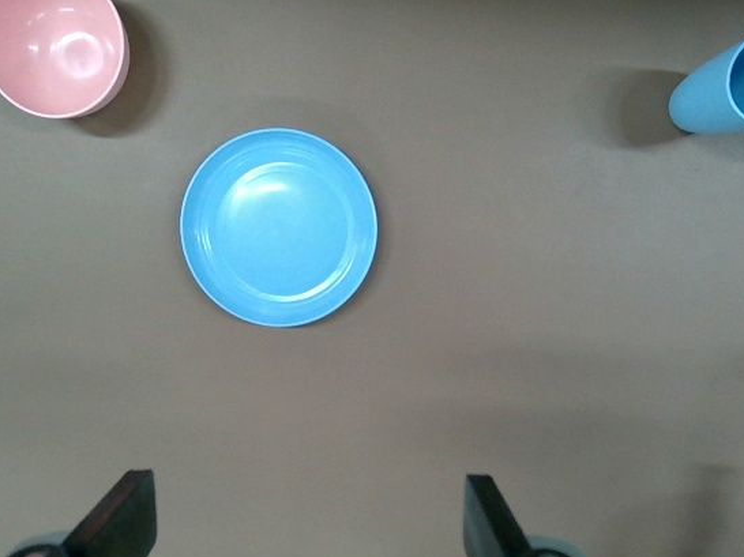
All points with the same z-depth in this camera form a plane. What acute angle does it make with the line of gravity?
about 84 deg
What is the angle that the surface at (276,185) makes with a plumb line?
about 89 deg
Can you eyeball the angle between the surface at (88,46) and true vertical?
about 84 deg
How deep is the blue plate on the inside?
about 0.014 meters
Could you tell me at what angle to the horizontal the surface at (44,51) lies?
about 22 deg
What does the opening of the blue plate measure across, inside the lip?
about 0.186 meters
